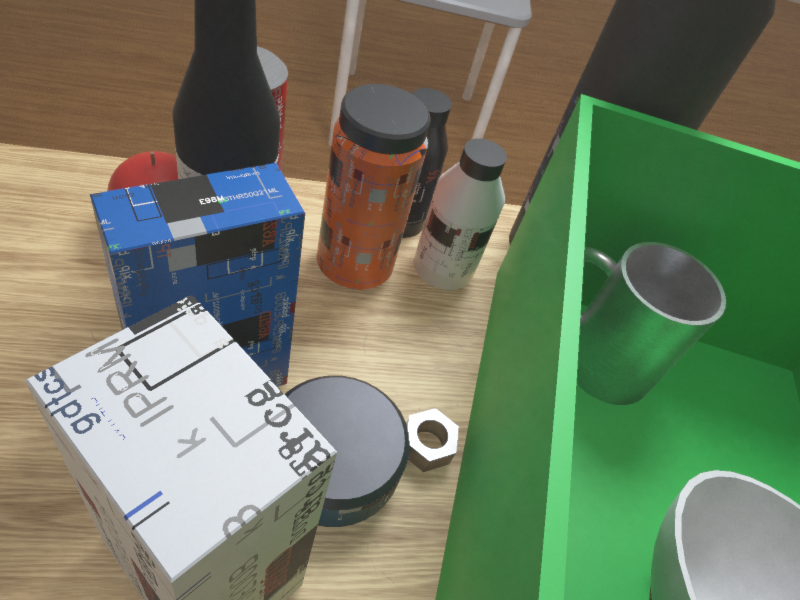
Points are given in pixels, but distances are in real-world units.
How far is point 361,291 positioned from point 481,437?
0.164 metres

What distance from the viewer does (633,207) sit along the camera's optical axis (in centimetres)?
43.3

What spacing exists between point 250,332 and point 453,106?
5.784 feet

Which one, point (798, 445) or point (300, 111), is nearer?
point (798, 445)

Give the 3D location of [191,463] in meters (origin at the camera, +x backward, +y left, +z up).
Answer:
(-0.203, 0.067, -0.053)

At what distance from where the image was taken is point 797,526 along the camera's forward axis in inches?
11.79

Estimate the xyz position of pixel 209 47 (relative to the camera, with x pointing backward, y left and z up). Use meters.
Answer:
(-0.315, 0.096, 0.127)

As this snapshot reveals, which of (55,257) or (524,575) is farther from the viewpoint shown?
(55,257)

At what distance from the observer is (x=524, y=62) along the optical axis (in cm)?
225.2

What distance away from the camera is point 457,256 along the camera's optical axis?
468mm

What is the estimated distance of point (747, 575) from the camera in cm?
30.2

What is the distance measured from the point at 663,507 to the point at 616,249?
0.181m

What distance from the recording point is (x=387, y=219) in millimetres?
421

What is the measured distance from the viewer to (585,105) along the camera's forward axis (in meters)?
0.384

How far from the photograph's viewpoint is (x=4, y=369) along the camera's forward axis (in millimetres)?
384

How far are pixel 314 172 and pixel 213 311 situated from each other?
1376mm

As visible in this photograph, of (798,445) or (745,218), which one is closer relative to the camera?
(745,218)
